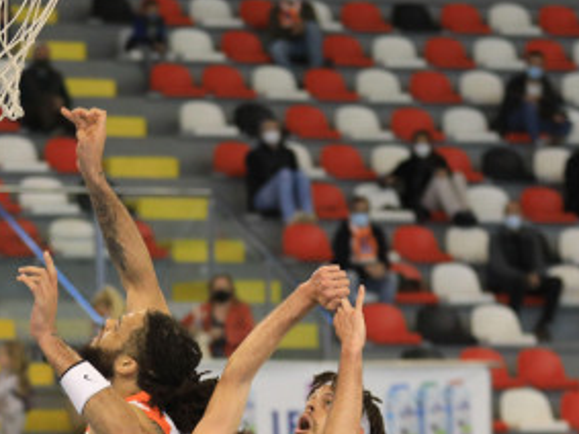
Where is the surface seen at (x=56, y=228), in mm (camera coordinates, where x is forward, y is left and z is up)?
(16715, 1898, -90)

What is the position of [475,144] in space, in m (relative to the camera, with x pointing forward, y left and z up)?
(21.96, -1.97, 0.77)

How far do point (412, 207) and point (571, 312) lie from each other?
6.96ft

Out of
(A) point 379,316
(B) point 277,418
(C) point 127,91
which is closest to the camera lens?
(B) point 277,418

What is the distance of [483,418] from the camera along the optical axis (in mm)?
16442

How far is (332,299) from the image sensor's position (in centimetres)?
640

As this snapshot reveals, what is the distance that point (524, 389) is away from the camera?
1803 centimetres

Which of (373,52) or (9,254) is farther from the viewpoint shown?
(373,52)

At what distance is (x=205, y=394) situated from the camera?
7042 mm

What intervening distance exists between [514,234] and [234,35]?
461cm

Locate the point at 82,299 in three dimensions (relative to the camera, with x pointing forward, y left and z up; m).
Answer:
(15.80, 1.59, -0.64)

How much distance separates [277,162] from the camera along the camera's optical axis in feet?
64.9

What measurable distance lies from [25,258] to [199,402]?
10.3m

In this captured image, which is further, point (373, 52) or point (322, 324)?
point (373, 52)

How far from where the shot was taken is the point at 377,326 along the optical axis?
716 inches

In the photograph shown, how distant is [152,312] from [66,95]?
43.1 feet

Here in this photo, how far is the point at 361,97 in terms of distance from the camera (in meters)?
22.4

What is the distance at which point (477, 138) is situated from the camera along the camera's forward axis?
72.1ft

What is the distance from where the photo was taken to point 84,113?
25.7 feet

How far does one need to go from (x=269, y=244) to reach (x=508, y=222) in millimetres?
2359

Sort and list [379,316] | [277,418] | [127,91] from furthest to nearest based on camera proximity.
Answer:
[127,91]
[379,316]
[277,418]

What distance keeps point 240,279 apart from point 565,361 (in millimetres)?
3495
